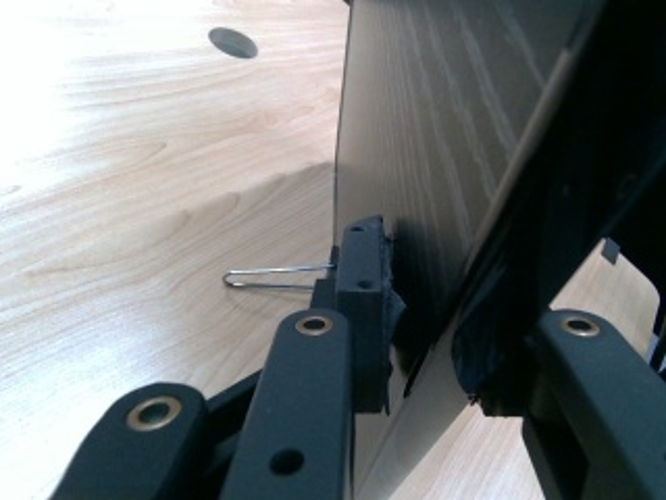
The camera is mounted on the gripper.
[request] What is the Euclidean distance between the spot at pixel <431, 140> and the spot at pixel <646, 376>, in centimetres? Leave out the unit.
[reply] 5.2
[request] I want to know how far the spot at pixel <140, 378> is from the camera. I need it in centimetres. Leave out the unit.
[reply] 24.4
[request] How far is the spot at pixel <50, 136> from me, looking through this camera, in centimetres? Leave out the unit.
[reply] 31.4
